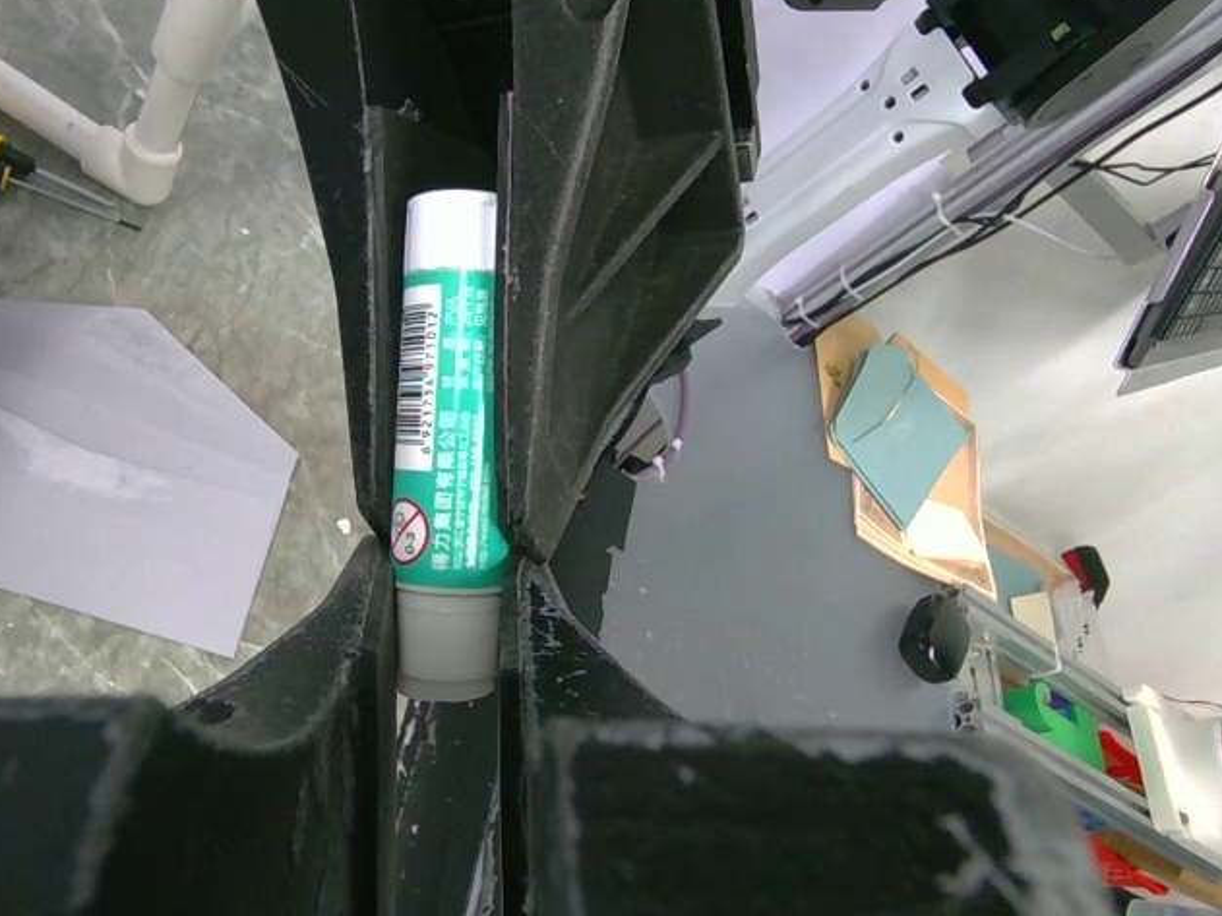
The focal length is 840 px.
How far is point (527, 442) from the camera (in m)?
0.120
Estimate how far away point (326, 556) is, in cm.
49.6
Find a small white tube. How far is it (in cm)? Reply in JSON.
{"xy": [10, 82], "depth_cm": 49.2}
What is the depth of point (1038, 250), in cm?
96.9
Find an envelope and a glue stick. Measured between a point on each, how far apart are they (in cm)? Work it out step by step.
Envelope: at (28, 450), depth ~ 42.9 cm
Glue stick: at (448, 547), depth ~ 12.3 cm
Difference in the image plane ~ 23.5 cm
Depth difference = 42.9 - 12.3 = 30.6 cm
Distance = sqrt(difference in the image plane**2 + depth difference**2) = sqrt(23.5**2 + 30.6**2) = 38.6 cm
